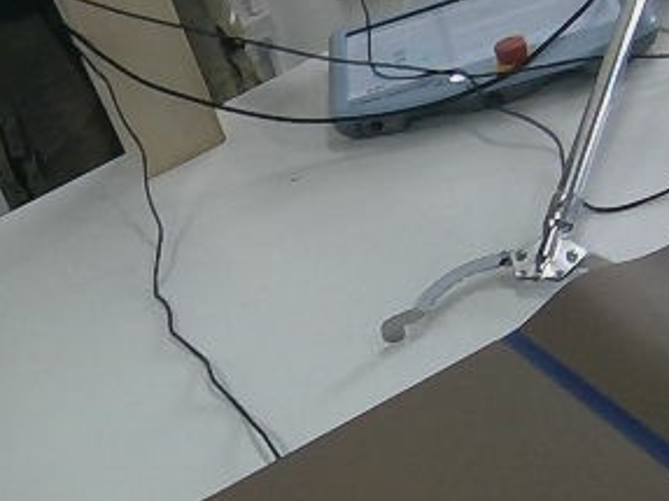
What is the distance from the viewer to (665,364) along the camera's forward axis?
0.540 metres

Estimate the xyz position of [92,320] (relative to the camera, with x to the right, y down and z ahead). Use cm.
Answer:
(-21.1, 6.0, 93.1)

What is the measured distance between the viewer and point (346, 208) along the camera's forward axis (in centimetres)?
95.4

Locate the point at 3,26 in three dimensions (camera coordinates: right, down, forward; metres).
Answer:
(-0.415, -0.282, 1.356)

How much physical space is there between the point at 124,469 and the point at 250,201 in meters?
0.342

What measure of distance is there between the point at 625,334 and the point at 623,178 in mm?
331

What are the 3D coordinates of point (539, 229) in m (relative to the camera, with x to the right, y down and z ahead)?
(0.152, -0.014, 0.846)

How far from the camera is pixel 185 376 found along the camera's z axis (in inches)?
32.42

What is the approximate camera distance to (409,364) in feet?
2.494

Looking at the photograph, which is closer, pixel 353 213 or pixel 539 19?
pixel 353 213

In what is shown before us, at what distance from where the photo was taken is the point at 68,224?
109.4cm

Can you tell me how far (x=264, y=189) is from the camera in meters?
1.029

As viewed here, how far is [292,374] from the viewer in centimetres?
78.6

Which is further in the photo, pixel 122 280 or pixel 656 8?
pixel 656 8

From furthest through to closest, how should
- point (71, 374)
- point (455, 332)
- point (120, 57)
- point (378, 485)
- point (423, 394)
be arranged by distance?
point (120, 57), point (71, 374), point (455, 332), point (423, 394), point (378, 485)

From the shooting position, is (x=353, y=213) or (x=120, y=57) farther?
(x=120, y=57)

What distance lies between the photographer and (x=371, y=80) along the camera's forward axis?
1082 millimetres

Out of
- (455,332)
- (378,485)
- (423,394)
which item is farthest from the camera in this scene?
(455,332)

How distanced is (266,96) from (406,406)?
68.6 cm

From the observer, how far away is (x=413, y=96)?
1029mm

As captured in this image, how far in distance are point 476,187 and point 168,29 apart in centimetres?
35.2

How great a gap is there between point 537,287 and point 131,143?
482 millimetres

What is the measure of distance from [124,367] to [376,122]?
13.83 inches
